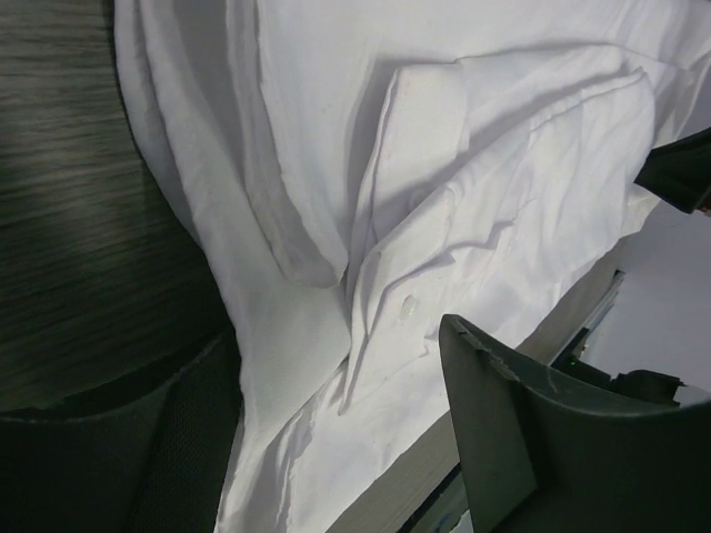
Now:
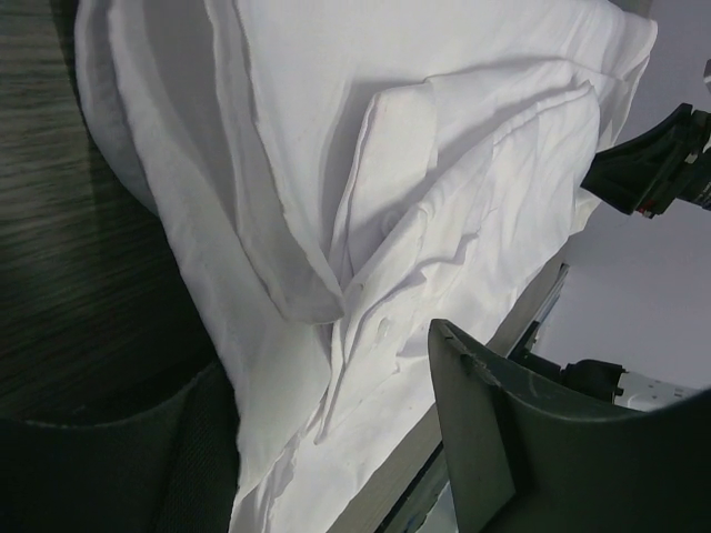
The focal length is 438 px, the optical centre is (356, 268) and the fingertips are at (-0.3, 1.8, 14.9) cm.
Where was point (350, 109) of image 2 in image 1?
[374, 86]
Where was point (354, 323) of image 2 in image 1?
[376, 295]
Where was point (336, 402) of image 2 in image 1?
[358, 375]
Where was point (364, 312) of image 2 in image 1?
[387, 285]
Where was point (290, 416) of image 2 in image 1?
[304, 374]
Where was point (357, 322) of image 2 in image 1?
[378, 294]
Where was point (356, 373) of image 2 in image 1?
[379, 348]
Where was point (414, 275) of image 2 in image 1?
[443, 257]
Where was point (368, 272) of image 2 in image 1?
[387, 243]
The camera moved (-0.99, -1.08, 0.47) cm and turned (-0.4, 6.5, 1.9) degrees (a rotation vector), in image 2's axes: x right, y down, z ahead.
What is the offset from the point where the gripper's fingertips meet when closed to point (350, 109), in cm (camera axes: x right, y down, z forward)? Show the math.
Match in image 1: (374, 86)
Lens distortion: small
With the camera's turn undone = (374, 86) rotated by (0.4, -6.5, -1.9) degrees = (318, 82)
Shift in x = 318 - 350 = -32 px
Pixels from centre = 318 - 356 = -38 px
Depth = (focal length * move right - pixels from centre * move ahead) / shift = (438 * (-0.99) - (-38) * 0.47) / (-32) = (-433.62 - (-17.86)) / (-32) = -415.76 / (-32) = 13.0 cm
Right of the camera = (x - centre x) * depth / focal length = (350 - 356) * 13.0 / 438 = -0.2 cm
Down from the camera = (y - centre y) * depth / focal length = (109 - 268) * 13.0 / 438 = -4.7 cm
From the fingertips = (right, down, depth) - fingertips = (-0.2, -4.7, 13.0) - (-0.3, 1.8, 14.9) = (0.1, -6.5, -1.9) cm
If I closed now, would that point be between the fingertips? no
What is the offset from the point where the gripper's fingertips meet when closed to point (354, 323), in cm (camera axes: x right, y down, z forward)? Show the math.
Match in image 1: (376, 295)
Lens distortion: small
With the camera's turn undone = (376, 295) rotated by (0.4, -6.5, -1.9) degrees = (327, 292)
Shift in y = 292 - 323 = -31 px
Pixels from centre = 292 - 268 = 24 px
Depth = (focal length * move down - pixels from centre * move ahead) / shift = (438 * (-1.08) - 24 * 0.47) / (-31) = (-473.04 - 11.28) / (-31) = -484.32 / (-31) = 15.6 cm
Right of the camera = (x - centre x) * depth / focal length = (354 - 356) * 15.6 / 438 = -0.1 cm
Down from the camera = (y - centre y) * depth / focal length = (323 - 268) * 15.6 / 438 = 2.0 cm
From the fingertips = (right, down, depth) - fingertips = (-0.1, 2.0, 15.6) - (-0.3, 1.8, 14.9) = (0.2, 0.2, 0.7) cm
If I closed now, would that point be between the fingertips? yes
